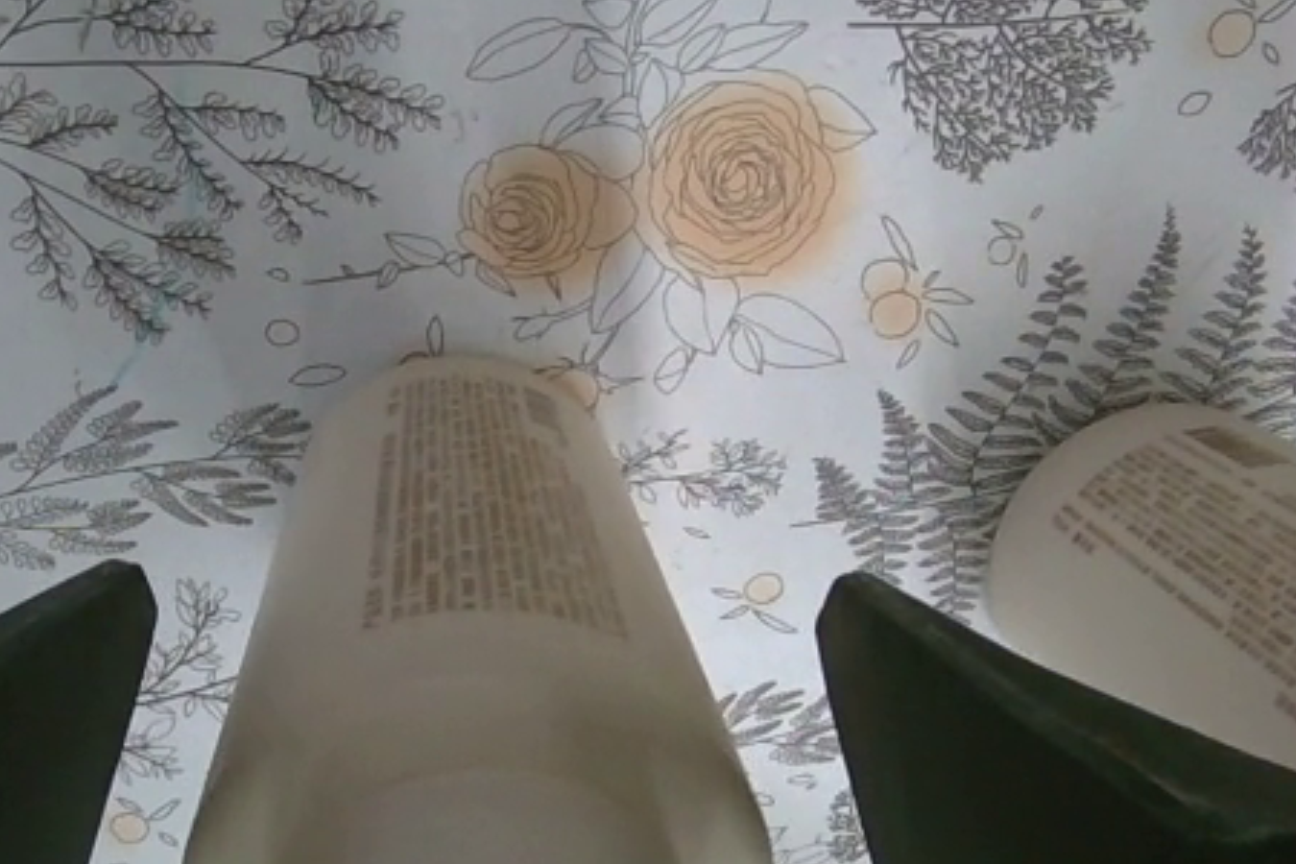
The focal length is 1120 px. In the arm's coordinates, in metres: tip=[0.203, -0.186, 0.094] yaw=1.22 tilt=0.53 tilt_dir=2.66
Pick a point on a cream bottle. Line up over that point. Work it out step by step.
Cream bottle: at (479, 845)
Where the gripper would land: (472, 593)
Error right in the image ≈ -0.002 m
Error up in the image ≈ -0.003 m
Image right, in the arm's axes = (cos(yaw), sin(yaw)) = (cos(1.22), sin(1.22)) = (0.344, 0.939)
Image up, in the arm's axes = (-sin(yaw), cos(yaw)) = (-0.939, 0.344)
Move = error right × image right + error up × image up = -0.002 × (0.344, 0.939) + (-0.003) × (-0.939, 0.344) = (0.002, -0.003) m
Goal = tip + move = (0.203, -0.186) + (0.002, -0.003) = (0.205, -0.189) m
Length of the move = √(0.002² + (-0.003)²) = 0.004 m
Lined up before the move (within 0.02 m)? 0.004 < 0.02, so yes
